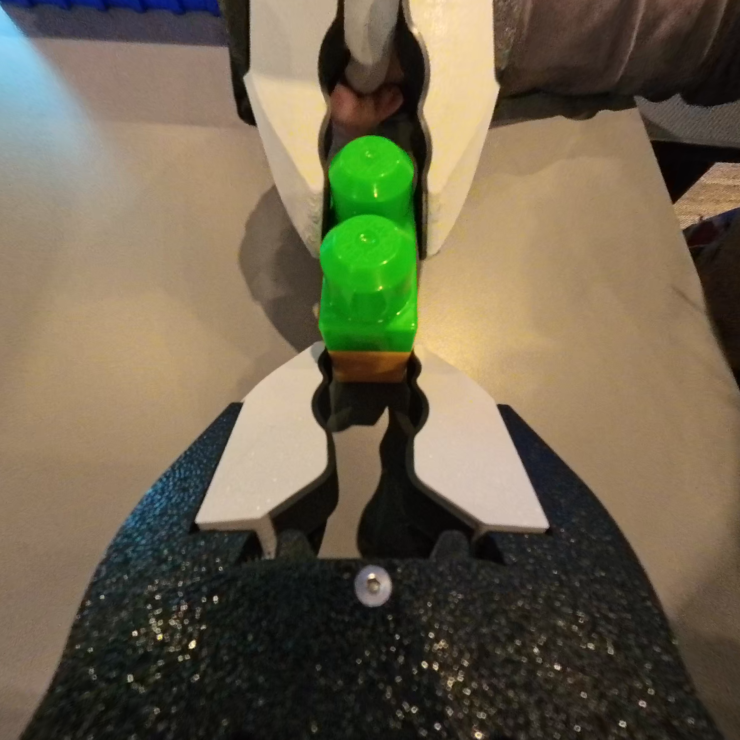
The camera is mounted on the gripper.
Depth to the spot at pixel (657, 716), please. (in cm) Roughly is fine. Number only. 4
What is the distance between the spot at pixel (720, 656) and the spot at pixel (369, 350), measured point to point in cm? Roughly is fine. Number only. 17
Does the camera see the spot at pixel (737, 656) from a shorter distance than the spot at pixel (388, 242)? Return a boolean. False
